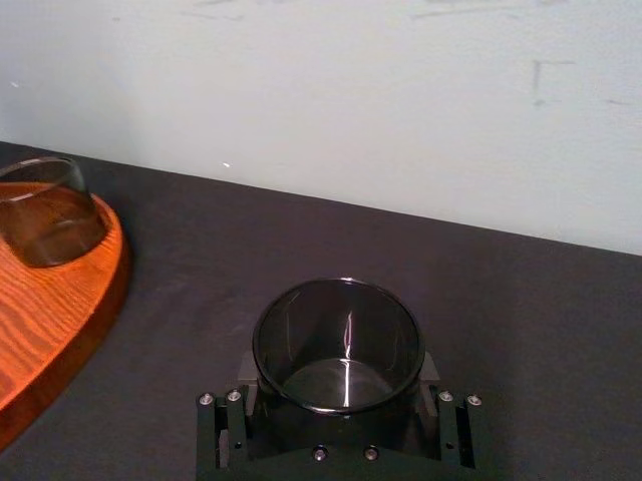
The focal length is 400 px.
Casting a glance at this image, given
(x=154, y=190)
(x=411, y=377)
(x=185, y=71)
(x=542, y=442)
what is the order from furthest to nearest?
(x=154, y=190) > (x=185, y=71) > (x=542, y=442) > (x=411, y=377)

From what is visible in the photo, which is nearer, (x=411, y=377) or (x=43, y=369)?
(x=411, y=377)

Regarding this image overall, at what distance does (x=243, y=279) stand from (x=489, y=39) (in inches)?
8.99

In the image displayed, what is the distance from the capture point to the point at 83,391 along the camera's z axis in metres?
0.217

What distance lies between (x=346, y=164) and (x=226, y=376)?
204 millimetres

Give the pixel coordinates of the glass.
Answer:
(336,331)

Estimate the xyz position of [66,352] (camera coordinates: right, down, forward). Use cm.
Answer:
(-14.3, 5.9, 21.8)

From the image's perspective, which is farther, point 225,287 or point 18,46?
point 18,46

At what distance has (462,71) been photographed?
0.265m

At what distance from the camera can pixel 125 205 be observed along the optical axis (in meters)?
0.389

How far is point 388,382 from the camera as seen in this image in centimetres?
19.0

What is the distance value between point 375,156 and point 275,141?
9.6 cm

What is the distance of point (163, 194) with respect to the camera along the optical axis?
402 mm

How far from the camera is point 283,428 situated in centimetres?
15.6

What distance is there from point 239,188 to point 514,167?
252mm

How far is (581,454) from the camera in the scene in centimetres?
17.7

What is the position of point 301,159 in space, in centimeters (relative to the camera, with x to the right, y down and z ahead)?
(-2.0, -7.9, 36.1)

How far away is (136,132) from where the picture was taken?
432 millimetres
